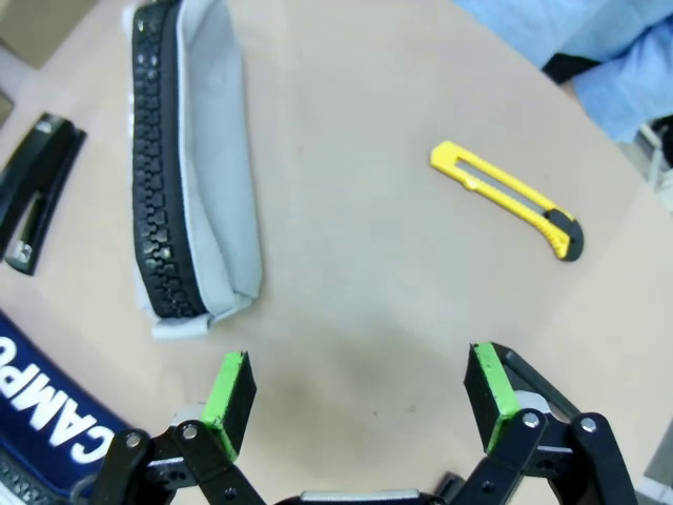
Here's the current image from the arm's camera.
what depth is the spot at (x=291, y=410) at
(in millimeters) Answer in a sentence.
The camera sees the spot at (x=291, y=410) at a depth of 240 millimeters.

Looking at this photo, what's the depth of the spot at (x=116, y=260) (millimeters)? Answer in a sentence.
Looking through the camera, the spot at (x=116, y=260) is about 238 millimeters away.

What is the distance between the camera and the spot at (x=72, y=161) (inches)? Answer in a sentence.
In camera coordinates, the spot at (x=72, y=161) has a depth of 9.4 inches.

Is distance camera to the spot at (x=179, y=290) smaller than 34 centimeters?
yes

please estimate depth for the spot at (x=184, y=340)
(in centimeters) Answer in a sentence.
Seen from the camera, the spot at (x=184, y=340) lies at a depth of 23.8 centimeters.

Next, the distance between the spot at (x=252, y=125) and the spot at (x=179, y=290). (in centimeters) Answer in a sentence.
The vector from the spot at (x=252, y=125) to the spot at (x=179, y=290) has a length of 14.1 centimeters.

